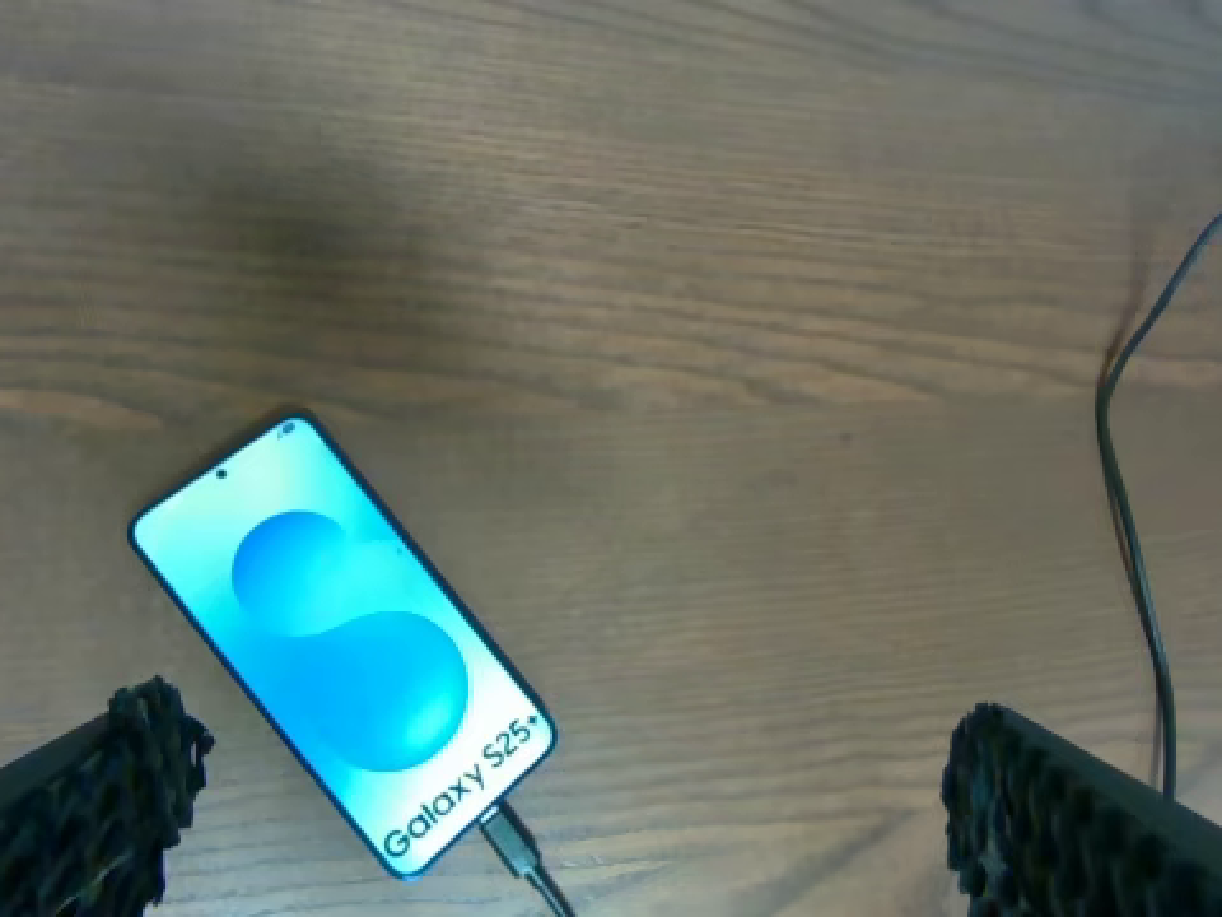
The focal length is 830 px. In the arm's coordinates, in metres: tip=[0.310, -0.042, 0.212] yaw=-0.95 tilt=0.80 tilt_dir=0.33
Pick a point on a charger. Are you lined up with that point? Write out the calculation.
Charger: pixel (512, 836)
Spot straight below the gripper: (395, 726)
Gap right in the picture ≈ 0.043 m
Gap up in the picture ≈ -0.037 m
Picture right, in the arm's axes = (cos(yaw), sin(yaw)) = (cos(-0.95), sin(-0.95)) = (0.582, -0.813)
Picture up, in the arm's axes = (-sin(yaw), cos(yaw)) = (0.813, 0.582)
Move = gap right · picture right + gap up · picture up = 0.043 · (0.582, -0.813) + (-0.037) · (0.813, 0.582) = (-0.005, -0.056) m
New position = tip + move = (0.310, -0.042) + (-0.005, -0.056) = (0.305, -0.098) m
Distance to move = √((-0.005)² + (-0.056)²) = 0.056 m
Lined up (within 0.02 m)? 0.056 ≥ 0.02, so no
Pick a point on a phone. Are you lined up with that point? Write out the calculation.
Phone: pixel (342, 645)
Spot straight below the gripper: (395, 726)
Gap right in the picture ≈ -0.021 m
Gap up in the picture ≈ 0.027 m
Picture right, in the arm's axes = (cos(yaw), sin(yaw)) = (cos(-0.95), sin(-0.95)) = (0.582, -0.813)
Picture up, in the arm's axes = (-sin(yaw), cos(yaw)) = (0.813, 0.582)
Move = gap right · picture right + gap up · picture up = -0.021 · (0.582, -0.813) + 0.027 · (0.813, 0.582) = (0.010, 0.033) m
New position = tip + move = (0.310, -0.042) + (0.010, 0.033) = (0.320, -0.009) m
Distance to move = √(0.010² + 0.033²) = 0.034 m
Lined up (within 0.02 m)? 0.034 ≥ 0.02, so no
